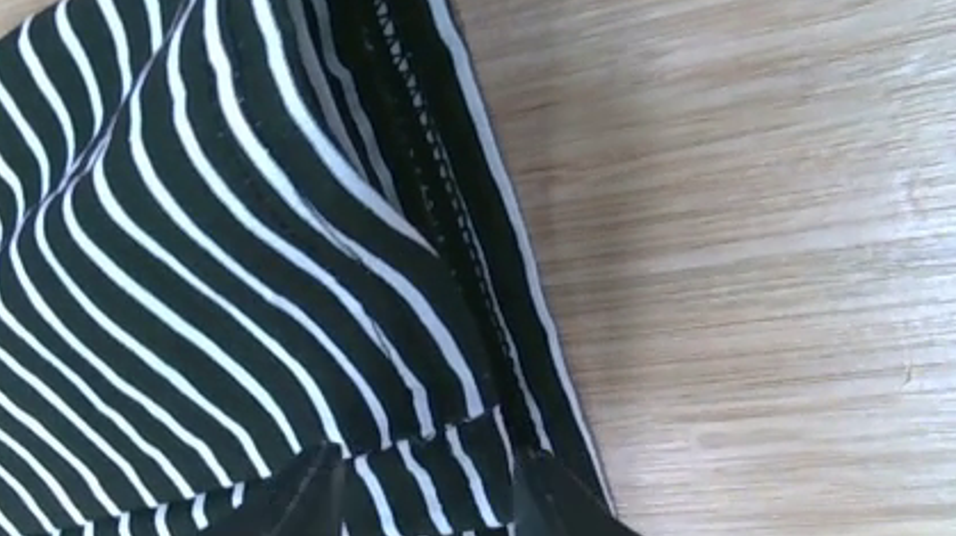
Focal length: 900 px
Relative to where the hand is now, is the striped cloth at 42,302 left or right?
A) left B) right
A
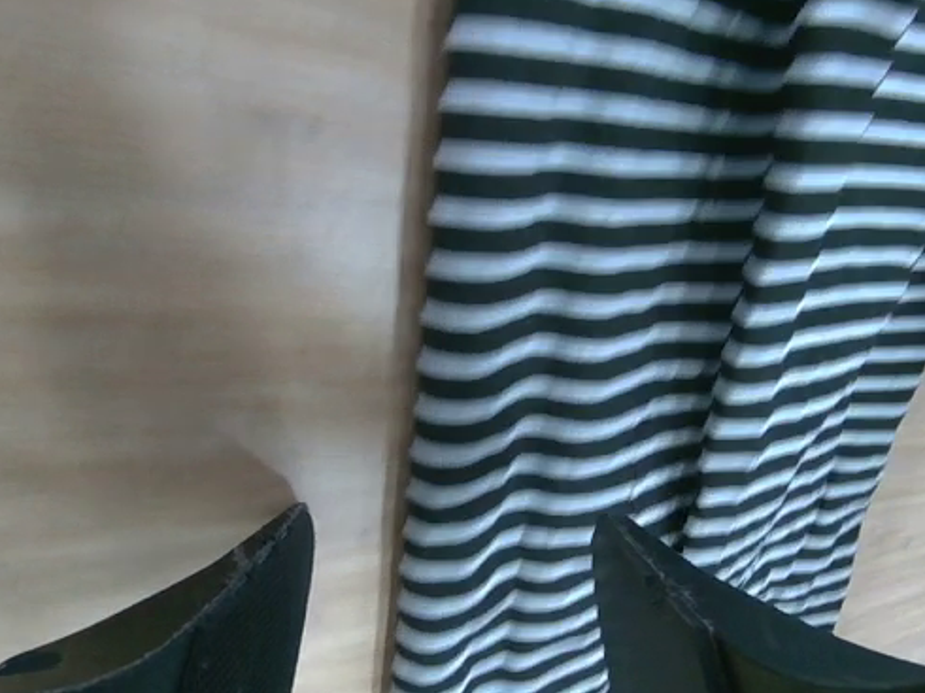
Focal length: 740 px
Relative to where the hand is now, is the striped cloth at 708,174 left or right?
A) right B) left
A
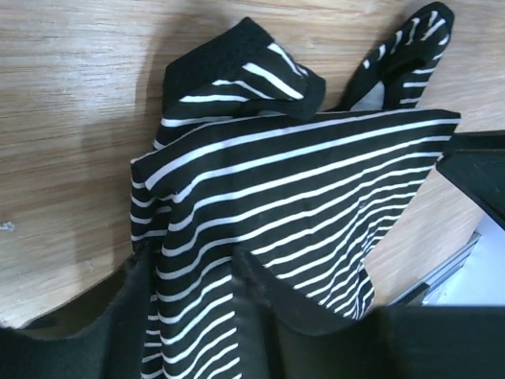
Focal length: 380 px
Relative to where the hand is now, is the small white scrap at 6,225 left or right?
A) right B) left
B
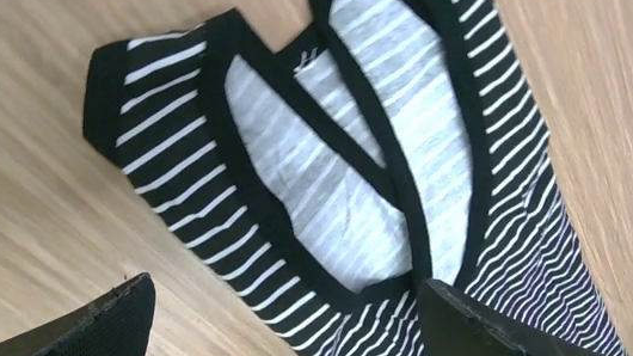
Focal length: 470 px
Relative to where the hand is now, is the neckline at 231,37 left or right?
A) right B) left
B
